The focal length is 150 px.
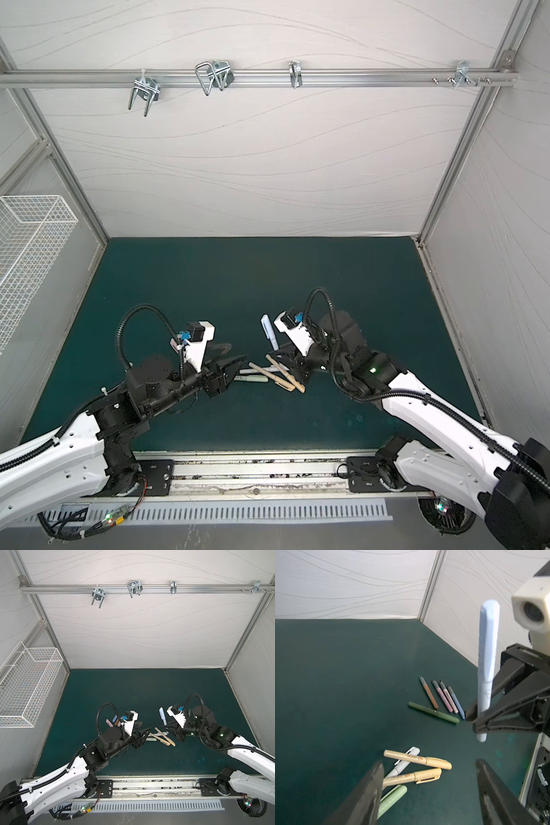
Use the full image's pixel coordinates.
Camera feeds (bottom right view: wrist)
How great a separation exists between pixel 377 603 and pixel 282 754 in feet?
1.90

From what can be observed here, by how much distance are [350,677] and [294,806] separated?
0.821 feet

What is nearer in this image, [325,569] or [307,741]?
[307,741]

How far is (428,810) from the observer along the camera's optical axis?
25.8cm

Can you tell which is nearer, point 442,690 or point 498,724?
point 498,724

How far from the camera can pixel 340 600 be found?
560 mm

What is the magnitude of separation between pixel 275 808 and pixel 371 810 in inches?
9.04

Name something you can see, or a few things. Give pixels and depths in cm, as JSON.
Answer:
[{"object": "capped dark-green pen", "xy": [433, 713], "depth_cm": 39.3}, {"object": "light-blue pen", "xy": [488, 654], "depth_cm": 10.7}]

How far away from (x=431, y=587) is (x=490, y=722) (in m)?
0.80

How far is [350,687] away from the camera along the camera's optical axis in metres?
0.39

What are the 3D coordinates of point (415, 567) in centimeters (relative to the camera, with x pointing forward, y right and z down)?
(65.7, 1.7, -49.0)

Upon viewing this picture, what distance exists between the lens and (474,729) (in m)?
0.15

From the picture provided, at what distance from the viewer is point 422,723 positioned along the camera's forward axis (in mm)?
372

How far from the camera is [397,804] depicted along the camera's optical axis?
9.97 inches

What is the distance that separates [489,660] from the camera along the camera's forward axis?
4.31 inches

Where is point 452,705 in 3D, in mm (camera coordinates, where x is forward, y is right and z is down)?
(432, 115, 48)

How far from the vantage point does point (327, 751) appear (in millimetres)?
280

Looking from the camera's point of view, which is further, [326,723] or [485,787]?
[326,723]
